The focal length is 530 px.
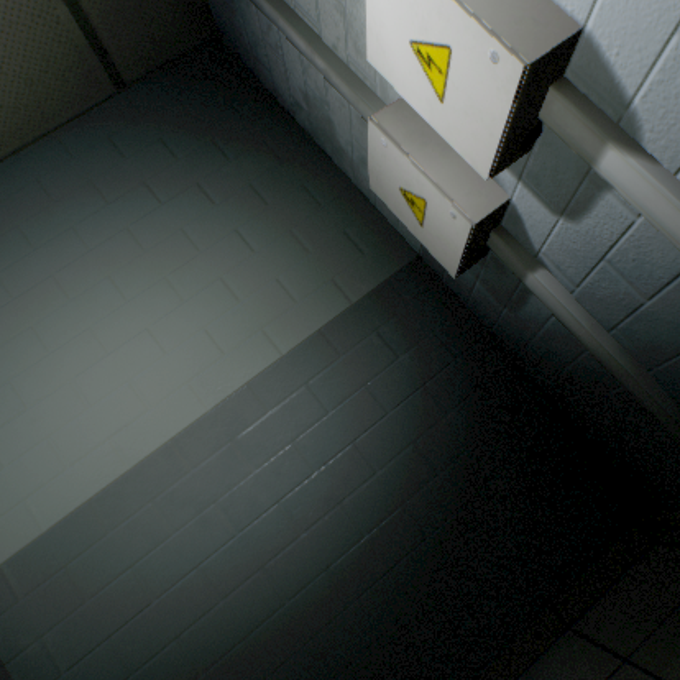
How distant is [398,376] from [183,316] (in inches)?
40.4

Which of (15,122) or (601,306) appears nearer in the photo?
(601,306)

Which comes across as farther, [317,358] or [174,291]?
[174,291]

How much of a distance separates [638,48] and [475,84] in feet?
1.09

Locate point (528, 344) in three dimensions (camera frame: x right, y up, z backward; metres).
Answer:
(0.79, -0.02, -2.12)

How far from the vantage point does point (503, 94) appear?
1130 mm

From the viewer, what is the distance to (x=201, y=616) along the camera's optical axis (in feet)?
6.77

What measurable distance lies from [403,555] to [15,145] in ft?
8.82

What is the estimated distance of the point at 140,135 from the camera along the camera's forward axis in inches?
112

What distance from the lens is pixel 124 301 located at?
253 cm

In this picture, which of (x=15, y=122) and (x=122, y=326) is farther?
(x=15, y=122)

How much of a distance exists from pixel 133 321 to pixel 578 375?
1.94 meters

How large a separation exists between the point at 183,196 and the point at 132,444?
122 cm

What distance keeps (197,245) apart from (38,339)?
0.82 m

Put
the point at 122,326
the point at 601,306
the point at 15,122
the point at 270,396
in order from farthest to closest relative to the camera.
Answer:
the point at 15,122 → the point at 122,326 → the point at 270,396 → the point at 601,306

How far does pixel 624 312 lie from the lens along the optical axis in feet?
4.84

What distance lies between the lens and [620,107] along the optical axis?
1094mm

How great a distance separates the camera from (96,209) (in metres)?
2.71

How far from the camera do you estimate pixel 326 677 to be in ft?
6.43

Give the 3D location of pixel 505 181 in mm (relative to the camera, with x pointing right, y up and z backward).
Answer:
(510, 481, -1593)

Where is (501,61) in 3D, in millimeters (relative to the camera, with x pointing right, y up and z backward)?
(335, 565, -1078)

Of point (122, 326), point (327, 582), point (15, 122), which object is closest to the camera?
point (327, 582)

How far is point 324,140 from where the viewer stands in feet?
8.70
